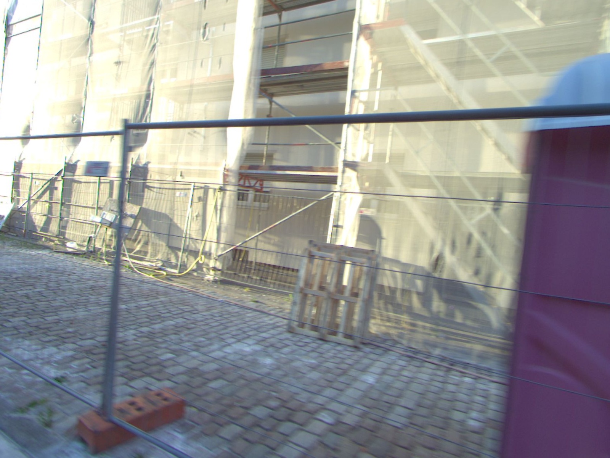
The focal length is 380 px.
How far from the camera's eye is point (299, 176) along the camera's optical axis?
302 inches

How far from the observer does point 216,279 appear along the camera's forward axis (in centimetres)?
793

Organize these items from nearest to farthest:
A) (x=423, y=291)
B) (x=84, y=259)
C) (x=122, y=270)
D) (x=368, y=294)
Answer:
(x=368, y=294)
(x=423, y=291)
(x=122, y=270)
(x=84, y=259)

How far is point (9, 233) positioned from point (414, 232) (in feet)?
42.8

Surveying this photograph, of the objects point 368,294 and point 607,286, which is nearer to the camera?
point 607,286

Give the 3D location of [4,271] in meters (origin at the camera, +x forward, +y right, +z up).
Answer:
(6.91, -5.80, -0.80)

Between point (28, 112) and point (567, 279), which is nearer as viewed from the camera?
point (567, 279)

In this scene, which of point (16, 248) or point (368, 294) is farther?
point (16, 248)

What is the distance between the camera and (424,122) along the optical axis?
5.04 ft

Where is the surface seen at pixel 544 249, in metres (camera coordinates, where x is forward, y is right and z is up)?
(1.46, 0.89, -0.07)

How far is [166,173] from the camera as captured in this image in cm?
995

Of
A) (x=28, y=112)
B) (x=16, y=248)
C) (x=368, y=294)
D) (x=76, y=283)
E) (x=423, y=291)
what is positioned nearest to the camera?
(x=368, y=294)

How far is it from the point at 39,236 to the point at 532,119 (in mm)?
13377

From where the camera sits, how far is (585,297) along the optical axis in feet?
4.70

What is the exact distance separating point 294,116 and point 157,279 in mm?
6995

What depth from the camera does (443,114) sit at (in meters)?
1.34

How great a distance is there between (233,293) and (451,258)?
157 inches

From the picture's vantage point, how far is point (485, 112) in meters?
1.29

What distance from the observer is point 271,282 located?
8865 millimetres

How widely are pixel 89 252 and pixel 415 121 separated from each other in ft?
34.6

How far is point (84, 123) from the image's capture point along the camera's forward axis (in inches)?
437

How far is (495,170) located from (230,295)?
5435 millimetres

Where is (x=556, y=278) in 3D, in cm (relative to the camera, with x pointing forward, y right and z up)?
(150, 96, -18)
